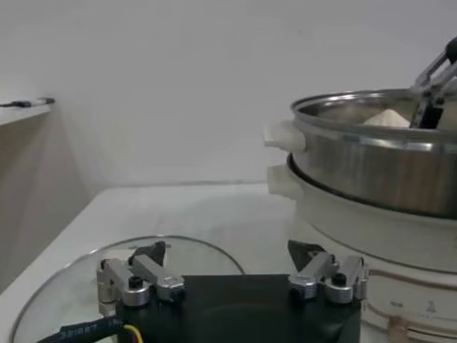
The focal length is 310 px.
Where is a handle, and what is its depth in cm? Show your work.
Location: (282, 136)
Edges: (263, 136), (304, 136)
Size in pixels = 304 - 263 = 41 px
Actual size: about 4.8 cm
Depth = focal length * actual size / size in pixels = 310 * 4.8 / 41 = 36.3 cm
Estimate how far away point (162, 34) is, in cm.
63.0
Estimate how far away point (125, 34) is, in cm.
63.6
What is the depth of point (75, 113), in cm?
70.5
